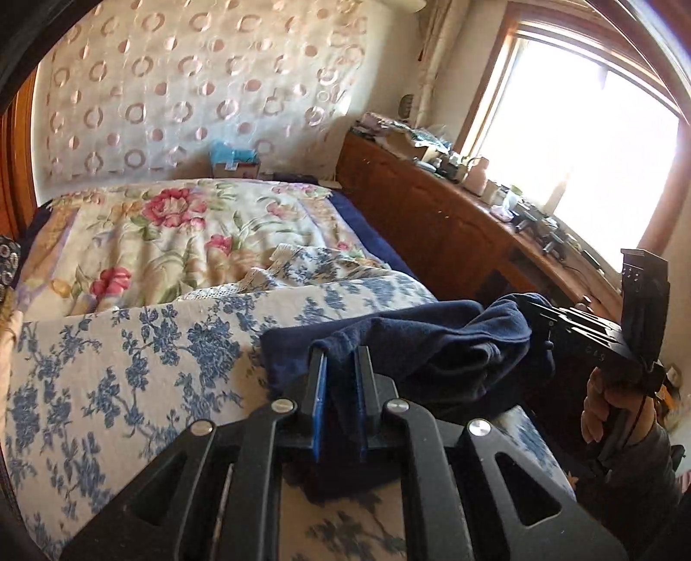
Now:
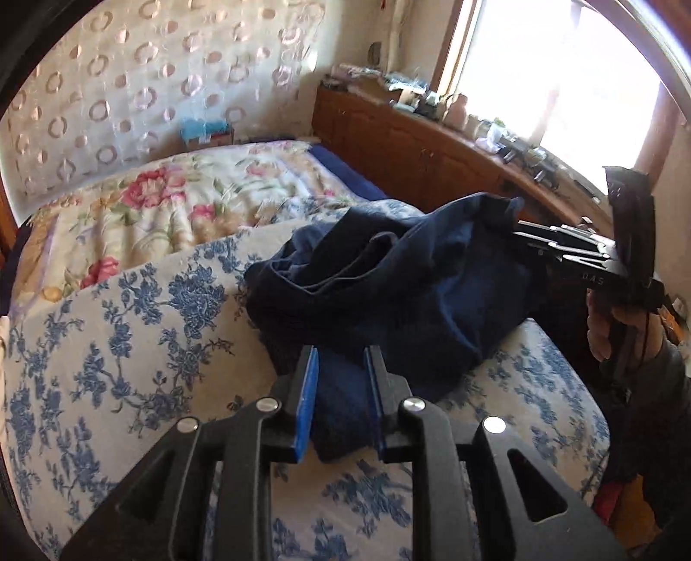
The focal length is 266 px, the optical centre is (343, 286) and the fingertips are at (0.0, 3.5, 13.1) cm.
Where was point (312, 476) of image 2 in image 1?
[299, 516]
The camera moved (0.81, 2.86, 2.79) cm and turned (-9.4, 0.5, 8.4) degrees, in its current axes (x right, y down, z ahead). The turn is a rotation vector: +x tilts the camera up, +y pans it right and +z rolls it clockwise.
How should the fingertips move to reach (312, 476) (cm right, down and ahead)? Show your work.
In image 1: (299, 516)
Lens distortion: too large to triangulate
Depth ≈ 13.1 cm
Right of the camera ≈ -1.9 cm
Down from the camera ≈ 11.6 cm
From the fingertips = (right, down, depth) - fingertips = (-1.9, 11.6, 13.1) - (0.0, 3.5, 13.1) = (-1.9, 8.1, 0.0) cm
Between the fingers? no
